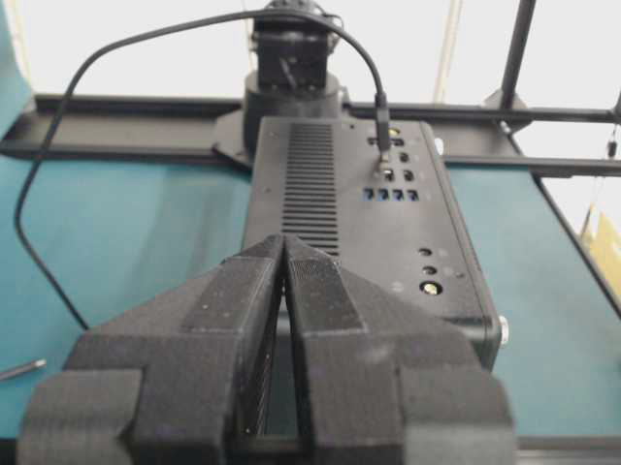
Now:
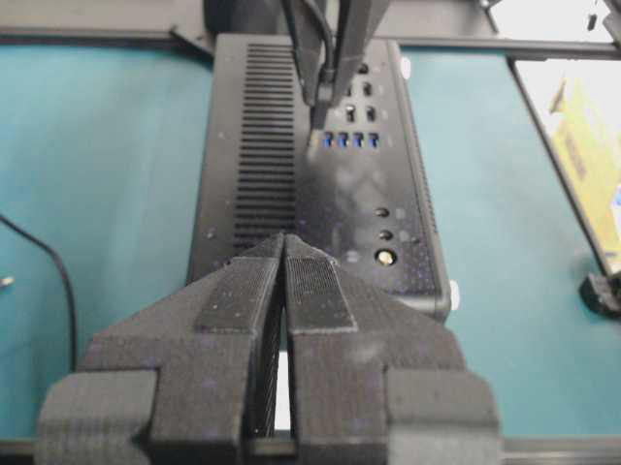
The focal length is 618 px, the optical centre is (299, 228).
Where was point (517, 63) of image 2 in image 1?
[543, 179]
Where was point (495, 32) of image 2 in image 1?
[519, 153]
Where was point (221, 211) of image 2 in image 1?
hidden
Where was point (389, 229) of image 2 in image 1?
[433, 265]
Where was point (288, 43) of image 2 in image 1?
[328, 123]
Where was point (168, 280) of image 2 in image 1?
hidden
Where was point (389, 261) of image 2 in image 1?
[435, 291]
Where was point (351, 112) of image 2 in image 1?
[389, 175]
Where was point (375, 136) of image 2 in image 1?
[413, 192]
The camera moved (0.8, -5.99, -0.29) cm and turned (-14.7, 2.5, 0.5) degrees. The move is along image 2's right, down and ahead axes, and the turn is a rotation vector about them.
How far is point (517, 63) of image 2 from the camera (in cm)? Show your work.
Same point in image 1: (543, 179)
Lens distortion: small
Without the rotation = (543, 179) rotated by (14.7, -2.5, -0.5) degrees = (524, 12)
Parallax in y = 12 - 63 = -51 px
Pixels from centre = 12 - 228 = -216 px
Depth = (focal length * move down - pixels from centre * move ahead) / parallax = (618 * (-5.99) - (-216) * (-0.29)) / (-51) = (-3701.82 - 62.64) / (-51) = -3764.46 / (-51) = 73.8 cm
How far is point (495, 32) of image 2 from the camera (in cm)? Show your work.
Same point in image 1: (519, 153)
Lens distortion: small
Without the rotation = (519, 153) rotated by (14.7, -2.5, -0.5) degrees = (501, -16)
Parallax in y = -16 - 32 = -48 px
Pixels from centre = -16 - 228 = -244 px
Depth = (focal length * move down - pixels from centre * move ahead) / parallax = (618 * (-5.99) - (-244) * (-0.29)) / (-48) = (-3701.82 - 70.76) / (-48) = -3772.58 / (-48) = 78.6 cm
